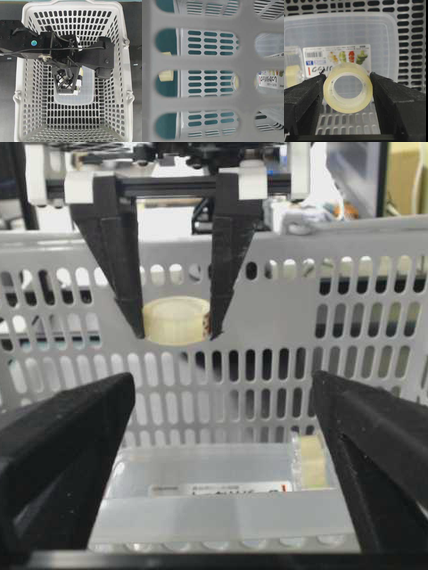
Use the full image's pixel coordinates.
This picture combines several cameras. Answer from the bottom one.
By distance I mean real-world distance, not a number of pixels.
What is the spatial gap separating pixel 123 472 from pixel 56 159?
9.75 inches

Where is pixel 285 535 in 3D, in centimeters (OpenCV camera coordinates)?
(2.9, 7.2, 23.2)

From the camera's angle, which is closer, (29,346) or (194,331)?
(194,331)

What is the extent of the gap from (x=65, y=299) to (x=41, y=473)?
29.2cm

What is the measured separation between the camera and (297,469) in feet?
1.386

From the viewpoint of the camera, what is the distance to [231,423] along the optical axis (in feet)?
1.448

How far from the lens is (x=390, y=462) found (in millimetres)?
111

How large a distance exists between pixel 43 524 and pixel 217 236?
0.583 feet

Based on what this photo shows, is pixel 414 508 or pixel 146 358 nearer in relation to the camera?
pixel 414 508

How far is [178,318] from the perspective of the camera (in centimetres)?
28.7

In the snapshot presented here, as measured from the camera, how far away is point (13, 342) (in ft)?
1.369

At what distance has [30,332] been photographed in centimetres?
41.0

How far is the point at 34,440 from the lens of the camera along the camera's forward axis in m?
0.099

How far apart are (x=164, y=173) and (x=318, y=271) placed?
15.4cm

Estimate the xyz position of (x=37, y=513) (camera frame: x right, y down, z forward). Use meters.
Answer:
(-0.036, 0.032, 0.118)

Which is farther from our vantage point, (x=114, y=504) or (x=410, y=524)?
(x=114, y=504)

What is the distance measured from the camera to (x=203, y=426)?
17.44 inches
